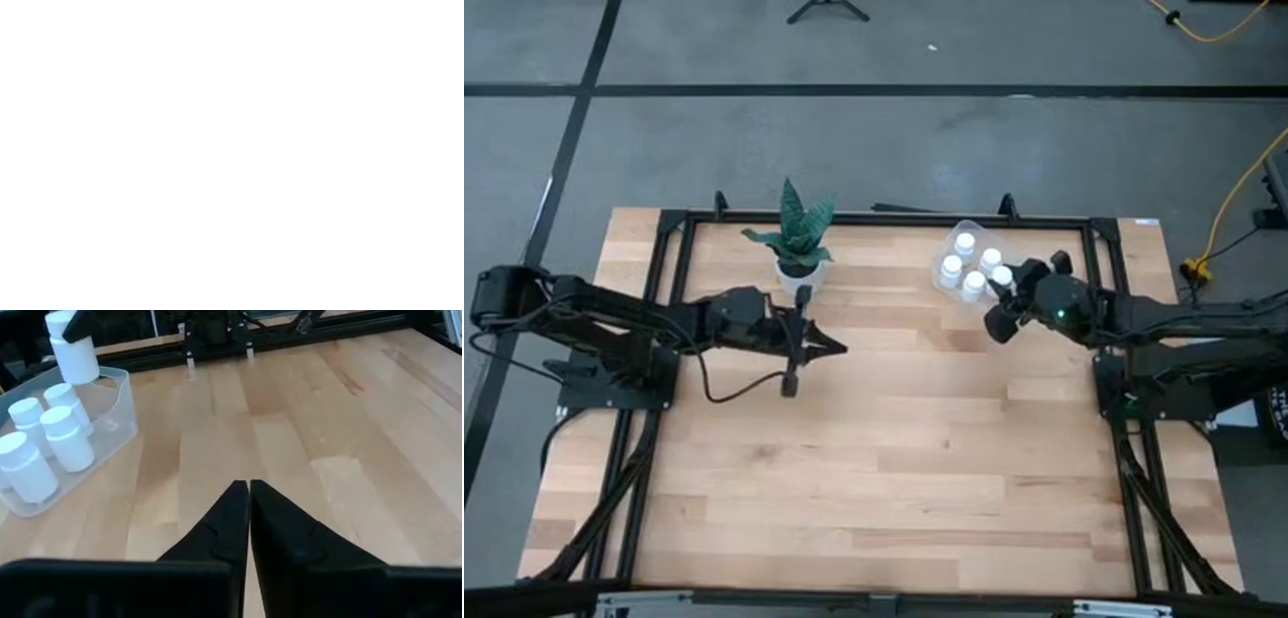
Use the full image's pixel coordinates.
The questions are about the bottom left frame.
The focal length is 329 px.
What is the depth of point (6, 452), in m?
0.312
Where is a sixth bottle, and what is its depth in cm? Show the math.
Position in the image: (74, 346)
Opposite edges: (53, 353), (91, 340)
Span in the image = sqrt((91 - 53)^2 + (353 - 340)^2) = 40 px
Actual span: about 4.2 cm
Depth = focal length * actual span / span in the image = 329 * 4.2 / 40 = 34.5 cm
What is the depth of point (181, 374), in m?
0.560
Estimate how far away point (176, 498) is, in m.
0.327
